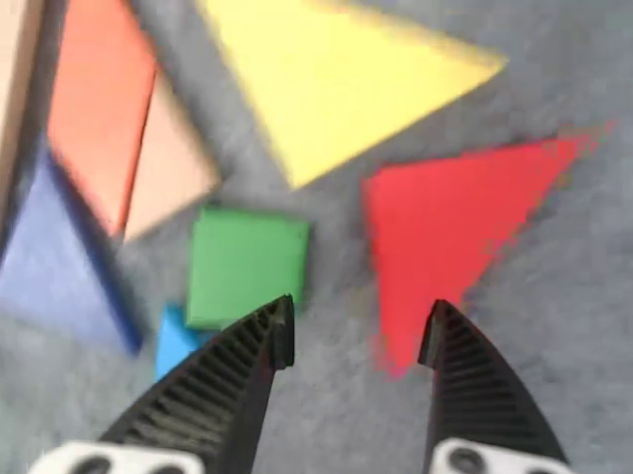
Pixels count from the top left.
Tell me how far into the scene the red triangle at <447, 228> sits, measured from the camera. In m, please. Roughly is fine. roughly 0.14 m
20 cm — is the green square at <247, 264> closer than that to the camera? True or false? true
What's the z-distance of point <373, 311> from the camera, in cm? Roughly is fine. roughly 16 cm
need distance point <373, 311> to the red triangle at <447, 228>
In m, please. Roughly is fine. roughly 0.04 m
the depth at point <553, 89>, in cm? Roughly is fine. roughly 14 cm
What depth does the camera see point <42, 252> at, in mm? roughly 136 mm
